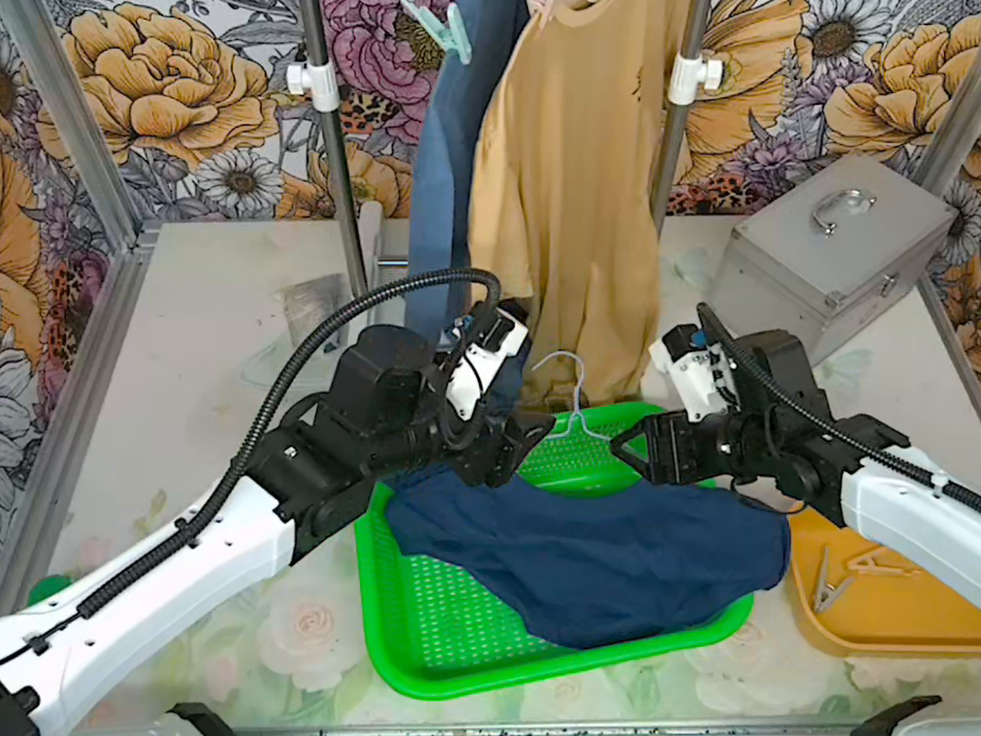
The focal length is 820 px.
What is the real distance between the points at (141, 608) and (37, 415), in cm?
68.5
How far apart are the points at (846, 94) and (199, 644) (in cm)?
103.9
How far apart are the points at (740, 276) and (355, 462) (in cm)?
62.7
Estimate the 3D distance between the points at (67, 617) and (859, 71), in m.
1.072
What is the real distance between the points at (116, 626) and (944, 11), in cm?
109.7
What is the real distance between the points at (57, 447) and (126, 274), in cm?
28.5
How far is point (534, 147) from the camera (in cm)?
72.9
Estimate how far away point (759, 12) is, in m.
1.013
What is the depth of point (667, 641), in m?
0.764
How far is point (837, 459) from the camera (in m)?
0.607
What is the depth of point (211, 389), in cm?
104.3
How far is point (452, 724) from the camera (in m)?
0.816
